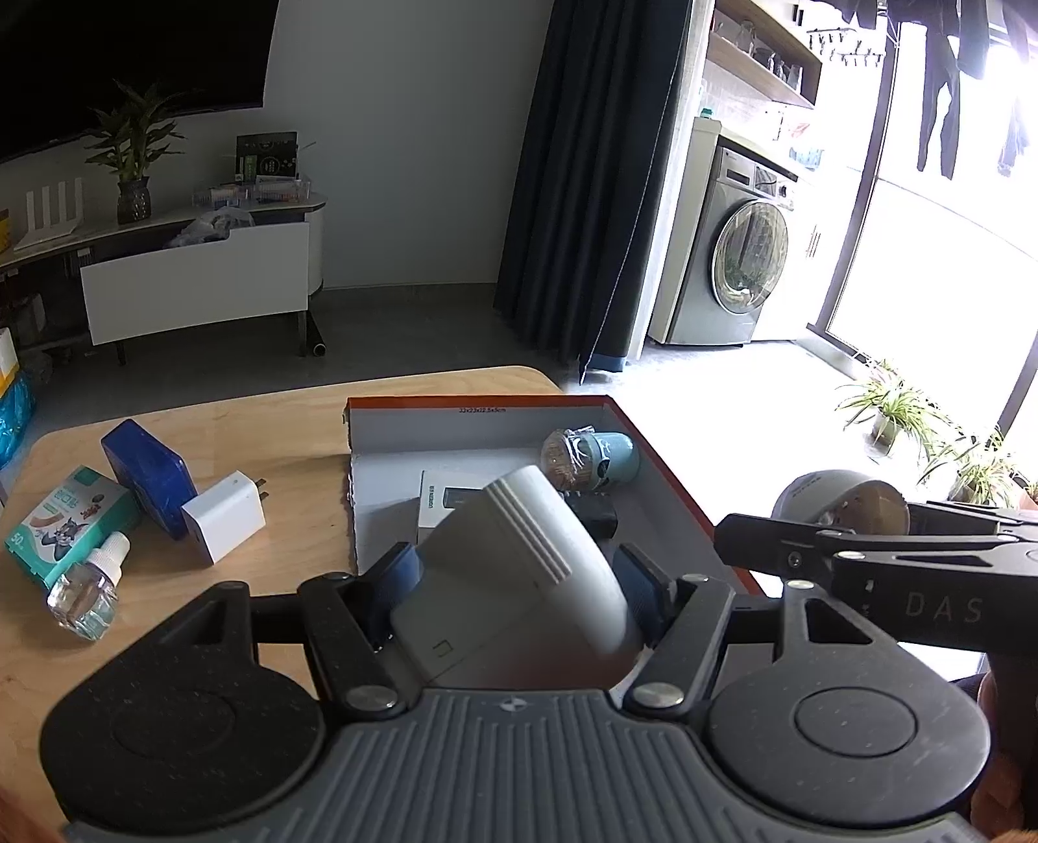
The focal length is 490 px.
Side to side, the width of the blue toothpick holder is about 0.048 m.
Of the blue toothpick holder and the white plug adapter, nearest the camera position is the white plug adapter.
By my estimate, the wooden table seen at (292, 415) is 0.414 m from the camera.
By my estimate, the blue case is 0.243 m from the camera.
The overall length of the blue toothpick holder works out to 0.079 m.
The orange-rimmed box has a depth from the camera of 0.372 m.
